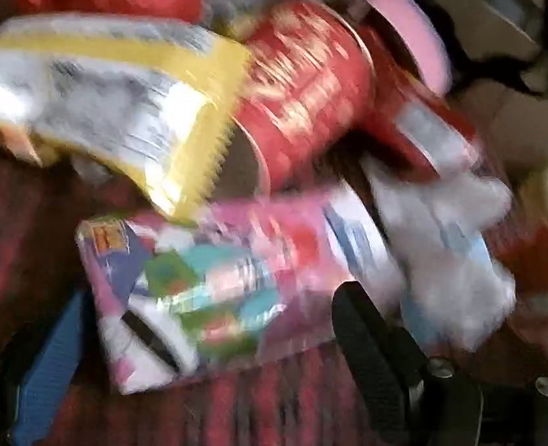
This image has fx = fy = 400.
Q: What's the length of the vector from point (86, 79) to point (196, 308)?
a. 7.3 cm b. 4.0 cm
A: a
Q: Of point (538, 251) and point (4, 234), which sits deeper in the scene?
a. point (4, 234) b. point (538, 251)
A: b
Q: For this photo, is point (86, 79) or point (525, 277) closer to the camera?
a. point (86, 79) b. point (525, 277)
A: a
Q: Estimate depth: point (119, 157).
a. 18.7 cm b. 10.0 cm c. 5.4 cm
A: b
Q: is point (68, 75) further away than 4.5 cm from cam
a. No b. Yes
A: b
